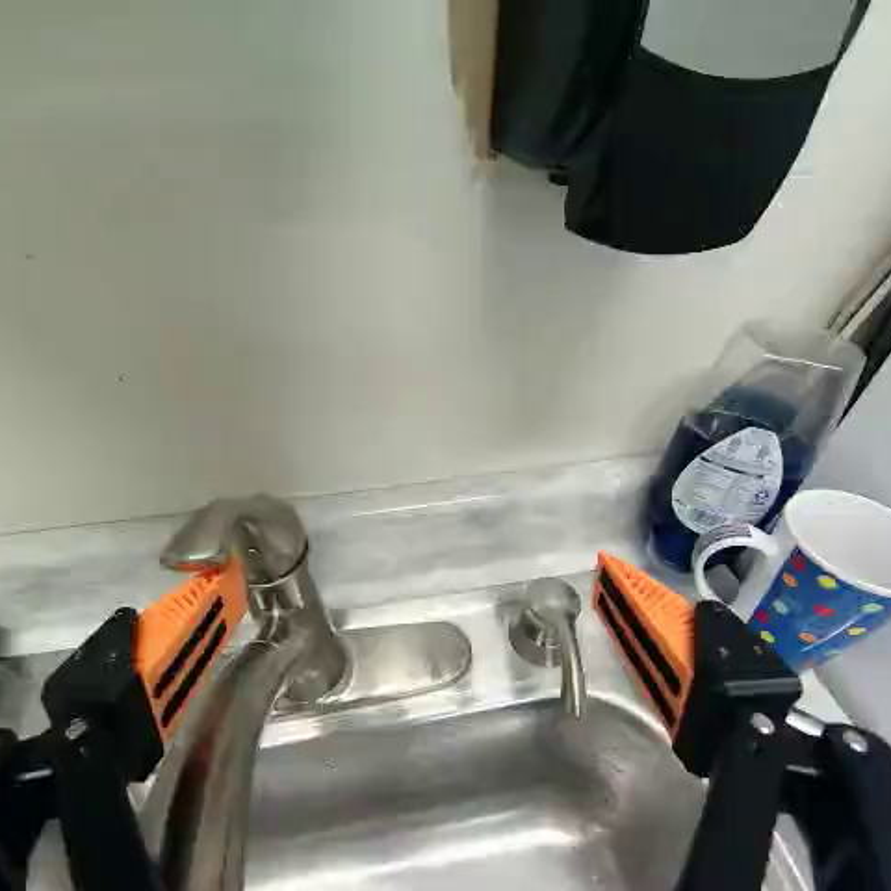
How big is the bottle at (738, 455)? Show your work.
Physical span ≈ 21.1 cm
Edges: (674, 567), (811, 329)
Span in the image = √((811 − 674)² + (567 − 329)²) = 275 px
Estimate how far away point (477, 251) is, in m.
0.267
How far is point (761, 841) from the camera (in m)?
0.081
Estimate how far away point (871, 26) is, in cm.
21.1
